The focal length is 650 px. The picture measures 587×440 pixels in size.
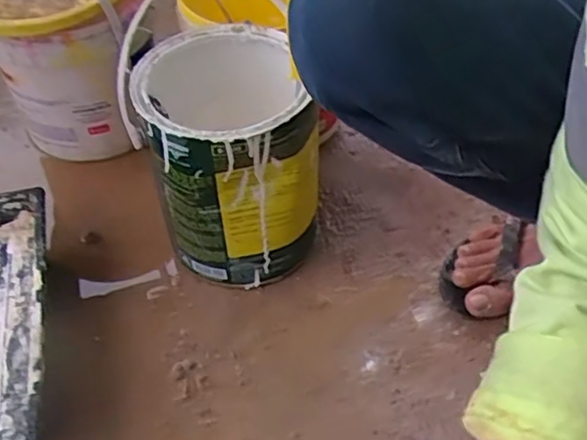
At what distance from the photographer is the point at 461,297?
63.5 cm

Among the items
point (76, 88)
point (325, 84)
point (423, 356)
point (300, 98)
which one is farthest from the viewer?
point (76, 88)

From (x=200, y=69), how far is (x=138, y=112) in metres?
0.10

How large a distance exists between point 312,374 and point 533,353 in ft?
1.06

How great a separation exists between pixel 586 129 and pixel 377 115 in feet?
0.36

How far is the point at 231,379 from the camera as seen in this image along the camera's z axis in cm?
59.5

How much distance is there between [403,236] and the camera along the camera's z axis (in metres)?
0.70

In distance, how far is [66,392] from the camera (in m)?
0.57

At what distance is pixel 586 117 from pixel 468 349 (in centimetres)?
38.2

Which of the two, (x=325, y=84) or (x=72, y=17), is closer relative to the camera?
(x=325, y=84)

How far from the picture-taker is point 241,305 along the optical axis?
65.3 centimetres

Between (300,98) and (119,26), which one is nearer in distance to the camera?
(300,98)

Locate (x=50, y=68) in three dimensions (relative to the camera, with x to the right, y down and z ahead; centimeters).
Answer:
(-24.7, -15.4, 66.2)

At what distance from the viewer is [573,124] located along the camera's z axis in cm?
28.1

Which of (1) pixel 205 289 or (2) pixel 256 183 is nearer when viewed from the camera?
(2) pixel 256 183

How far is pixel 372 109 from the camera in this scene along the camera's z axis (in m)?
0.35

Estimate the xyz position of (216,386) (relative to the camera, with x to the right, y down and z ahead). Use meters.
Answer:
(-0.070, 0.151, 0.592)

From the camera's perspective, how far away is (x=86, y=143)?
0.76m

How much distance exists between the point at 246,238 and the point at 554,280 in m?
0.35

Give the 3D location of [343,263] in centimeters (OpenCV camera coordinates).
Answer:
(5.2, 4.5, 67.6)

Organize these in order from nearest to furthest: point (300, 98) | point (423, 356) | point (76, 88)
point (300, 98) < point (423, 356) < point (76, 88)

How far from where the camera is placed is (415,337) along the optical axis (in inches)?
24.49

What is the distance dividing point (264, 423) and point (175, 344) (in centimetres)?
11.8
